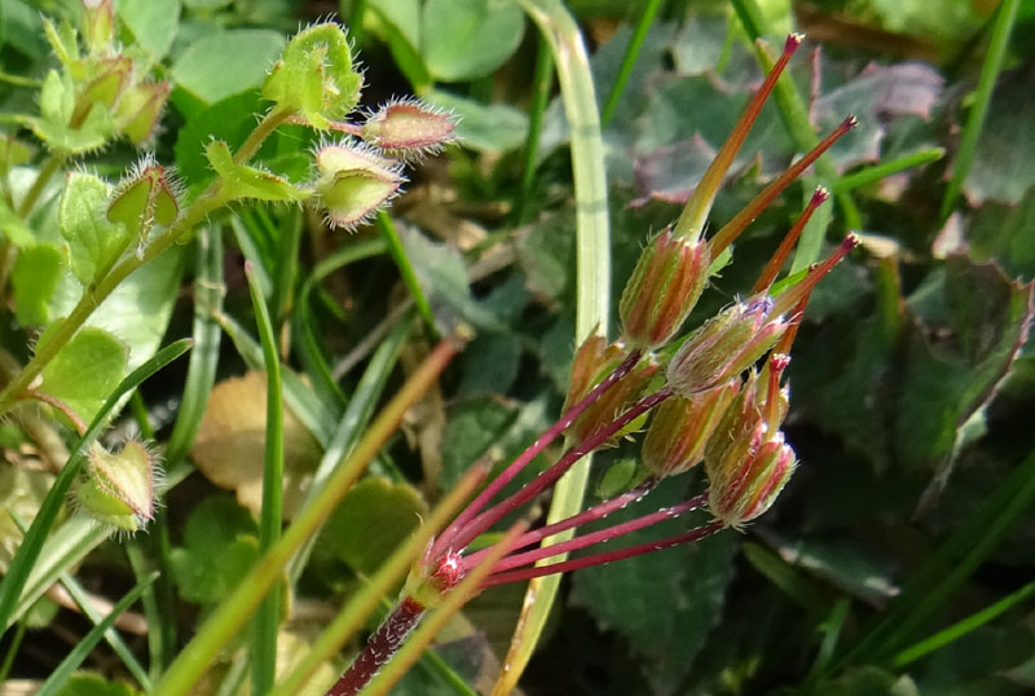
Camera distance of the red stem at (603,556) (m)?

0.074 m.

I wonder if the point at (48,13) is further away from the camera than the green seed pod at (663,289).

Yep.

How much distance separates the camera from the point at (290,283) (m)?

0.101 m.

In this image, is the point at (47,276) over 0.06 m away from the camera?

Yep.

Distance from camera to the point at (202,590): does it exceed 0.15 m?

Nope.

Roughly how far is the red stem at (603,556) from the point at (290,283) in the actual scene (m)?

0.036 m.

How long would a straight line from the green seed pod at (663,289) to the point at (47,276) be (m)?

0.038 m.

